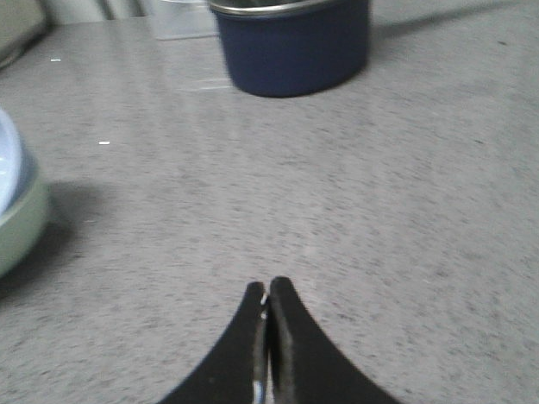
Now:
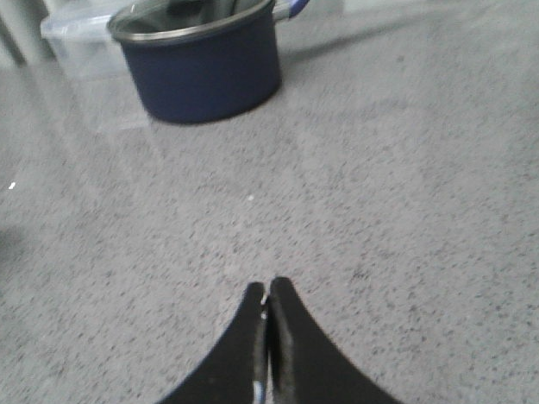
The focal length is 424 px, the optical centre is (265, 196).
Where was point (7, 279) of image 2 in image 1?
[142, 183]
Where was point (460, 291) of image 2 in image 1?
out of view
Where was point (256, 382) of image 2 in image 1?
on the gripper
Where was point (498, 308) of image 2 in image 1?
out of view
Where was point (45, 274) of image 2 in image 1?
[174, 182]
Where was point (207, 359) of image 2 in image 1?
on the gripper
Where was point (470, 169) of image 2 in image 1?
out of view
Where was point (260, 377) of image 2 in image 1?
on the gripper
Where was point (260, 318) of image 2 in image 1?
on the gripper
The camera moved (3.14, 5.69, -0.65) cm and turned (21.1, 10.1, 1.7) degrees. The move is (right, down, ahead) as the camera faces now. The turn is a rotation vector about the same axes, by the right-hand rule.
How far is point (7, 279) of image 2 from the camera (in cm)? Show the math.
Same point in image 1: (142, 183)
Lens distortion: small
Without the rotation = (142, 183) rotated by (-21.1, -10.1, -1.7) degrees = (46, 356)
Parallax in y = 356 − 279 = 77 px
Pixels from centre = 356 − 196 = 160 px
Depth = (focal length × move down − pixels from centre × move ahead) / parallax = (424 × 5.69 − 160 × (-0.65)) / 77 = (2412.56 − (-104)) / 77 = 2516.56 / 77 = 32.7 cm
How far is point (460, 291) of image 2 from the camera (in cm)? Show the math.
Same point in image 1: out of view, so can't triangulate
Estimated depth ≈ 24.6 cm
